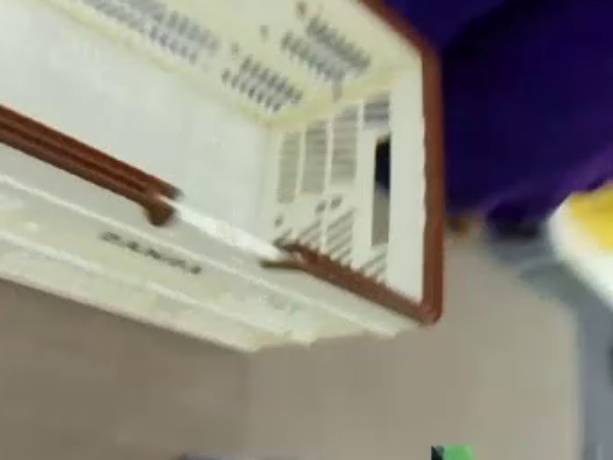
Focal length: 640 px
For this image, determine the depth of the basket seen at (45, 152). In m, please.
0.260 meters
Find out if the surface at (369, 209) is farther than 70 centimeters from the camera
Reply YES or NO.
NO
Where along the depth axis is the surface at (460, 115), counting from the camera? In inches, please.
29.8 inches
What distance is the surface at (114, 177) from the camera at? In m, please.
0.282 meters
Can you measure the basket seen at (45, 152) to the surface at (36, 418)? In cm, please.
24.7 centimeters
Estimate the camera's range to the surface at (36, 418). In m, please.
0.421 meters
